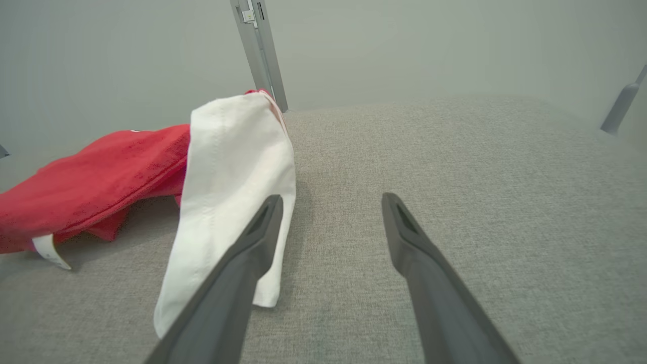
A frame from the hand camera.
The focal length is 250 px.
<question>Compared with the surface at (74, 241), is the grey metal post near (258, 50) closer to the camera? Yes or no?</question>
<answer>No</answer>
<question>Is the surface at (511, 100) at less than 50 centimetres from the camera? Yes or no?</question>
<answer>Yes</answer>
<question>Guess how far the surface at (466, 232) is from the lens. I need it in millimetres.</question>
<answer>I'd say 182 millimetres.</answer>
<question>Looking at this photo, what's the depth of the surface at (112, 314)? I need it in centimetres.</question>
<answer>Close to 16.0 centimetres.</answer>
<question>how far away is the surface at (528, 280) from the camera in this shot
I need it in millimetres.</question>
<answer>152 millimetres from the camera.</answer>
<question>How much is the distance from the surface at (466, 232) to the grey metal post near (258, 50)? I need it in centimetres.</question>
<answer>61.2 centimetres</answer>
